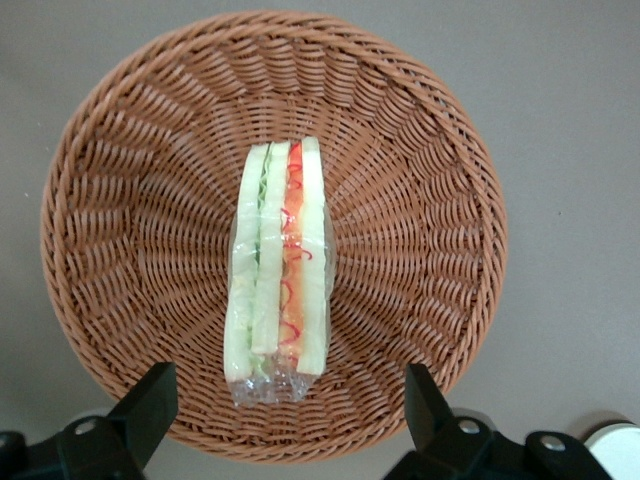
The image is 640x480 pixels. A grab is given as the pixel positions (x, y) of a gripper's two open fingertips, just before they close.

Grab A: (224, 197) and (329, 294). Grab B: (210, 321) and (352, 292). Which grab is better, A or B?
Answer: B

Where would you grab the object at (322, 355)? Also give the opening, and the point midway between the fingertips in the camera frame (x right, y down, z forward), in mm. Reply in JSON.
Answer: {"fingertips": [[204, 293], [352, 297]], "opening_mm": 76, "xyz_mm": [-23, 26, 202]}

